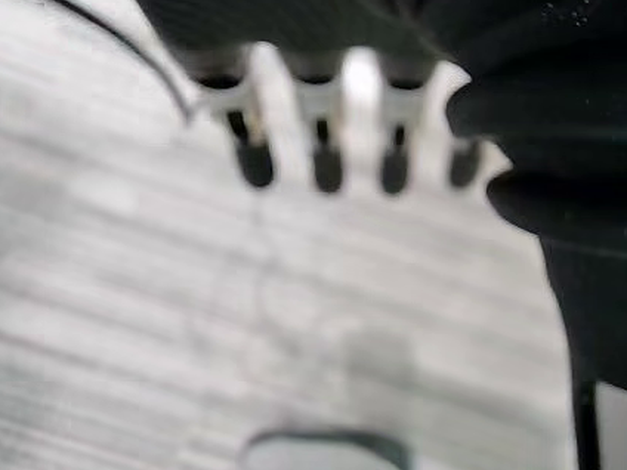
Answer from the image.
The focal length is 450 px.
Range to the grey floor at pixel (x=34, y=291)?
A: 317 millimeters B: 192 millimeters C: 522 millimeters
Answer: C
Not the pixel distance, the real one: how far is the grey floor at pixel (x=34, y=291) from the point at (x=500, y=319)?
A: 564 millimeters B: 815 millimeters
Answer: A
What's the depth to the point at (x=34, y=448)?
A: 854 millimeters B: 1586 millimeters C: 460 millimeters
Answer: C
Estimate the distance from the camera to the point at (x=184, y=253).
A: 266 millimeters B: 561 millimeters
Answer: B
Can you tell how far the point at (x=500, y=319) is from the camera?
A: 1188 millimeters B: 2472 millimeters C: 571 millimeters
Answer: C
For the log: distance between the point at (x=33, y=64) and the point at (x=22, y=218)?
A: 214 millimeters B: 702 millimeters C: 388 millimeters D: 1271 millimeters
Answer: A
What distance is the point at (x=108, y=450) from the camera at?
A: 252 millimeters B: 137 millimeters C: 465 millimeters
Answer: C
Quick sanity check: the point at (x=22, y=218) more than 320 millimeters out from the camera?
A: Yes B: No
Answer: A
